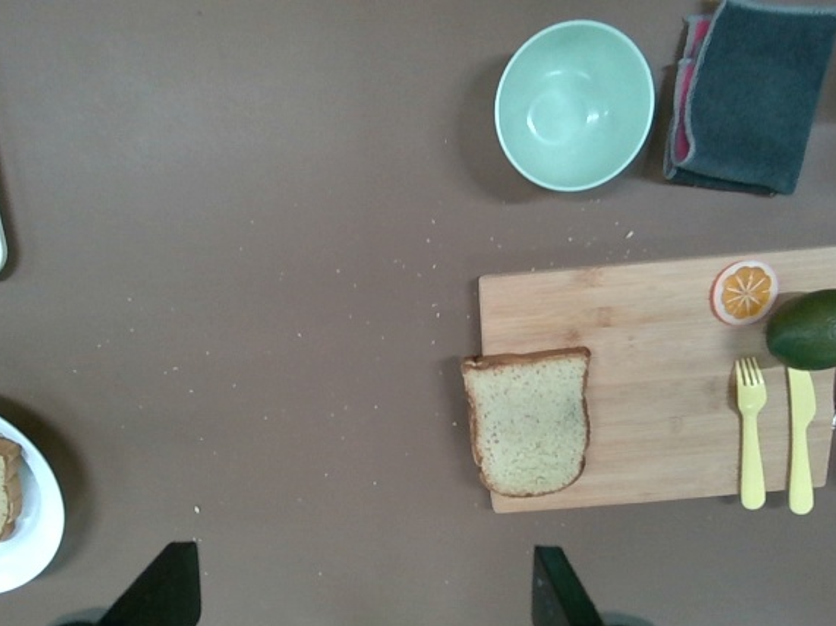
If the slice at pixel (530, 427) were pushed farther away from the gripper in the camera view, which side of the gripper would it end up on, left or right?
right
Which way, right or left, would I slide the gripper in a photo edit to move it toward the slice at pixel (530, 427)?
right
To slide the cutting board at pixel (661, 376) away from the centre of the photo, which side of it should you push on, left or right?
left
